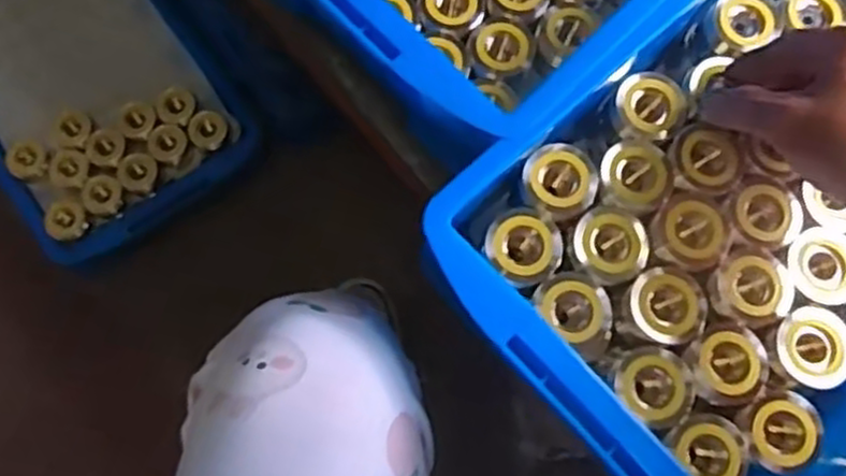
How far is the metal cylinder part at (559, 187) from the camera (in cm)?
43.1
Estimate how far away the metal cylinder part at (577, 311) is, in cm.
41.2
